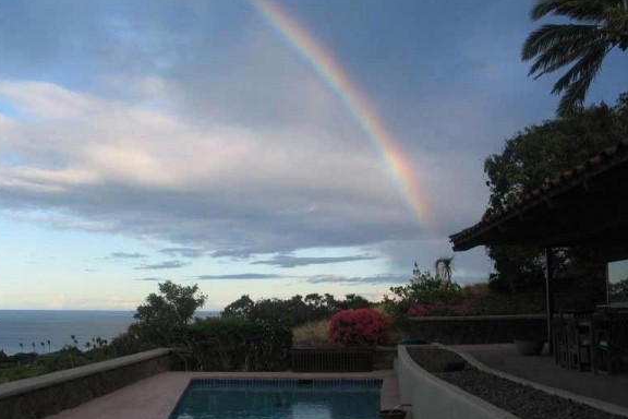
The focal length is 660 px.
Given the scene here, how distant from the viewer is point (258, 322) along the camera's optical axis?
17712mm

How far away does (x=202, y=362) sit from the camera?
1736 cm

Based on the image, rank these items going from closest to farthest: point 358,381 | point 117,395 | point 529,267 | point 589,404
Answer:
point 589,404, point 117,395, point 358,381, point 529,267

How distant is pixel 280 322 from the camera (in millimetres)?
18386

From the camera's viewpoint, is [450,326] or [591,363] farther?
[450,326]

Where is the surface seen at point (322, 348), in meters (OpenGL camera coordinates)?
(0.21, -3.64, -17.34)

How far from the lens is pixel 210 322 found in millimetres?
17612

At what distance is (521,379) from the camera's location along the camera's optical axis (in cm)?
806

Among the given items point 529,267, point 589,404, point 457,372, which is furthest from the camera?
point 529,267

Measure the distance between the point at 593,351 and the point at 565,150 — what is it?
47.0ft

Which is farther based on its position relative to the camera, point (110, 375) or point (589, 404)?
point (110, 375)

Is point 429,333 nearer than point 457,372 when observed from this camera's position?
No

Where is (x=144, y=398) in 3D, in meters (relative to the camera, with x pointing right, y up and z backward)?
(-2.97, -3.31, -11.59)

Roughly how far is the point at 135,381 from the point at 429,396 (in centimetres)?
881

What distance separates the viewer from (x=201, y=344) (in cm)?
1744

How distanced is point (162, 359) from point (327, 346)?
4498 mm

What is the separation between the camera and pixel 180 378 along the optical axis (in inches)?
598

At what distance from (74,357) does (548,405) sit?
12.8 meters

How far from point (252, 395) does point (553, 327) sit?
632cm

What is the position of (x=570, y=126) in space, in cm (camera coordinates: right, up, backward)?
(886, 288, -2295)

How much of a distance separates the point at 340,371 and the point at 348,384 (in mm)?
1576

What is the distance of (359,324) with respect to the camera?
686 inches

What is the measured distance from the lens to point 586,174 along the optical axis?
6335 mm
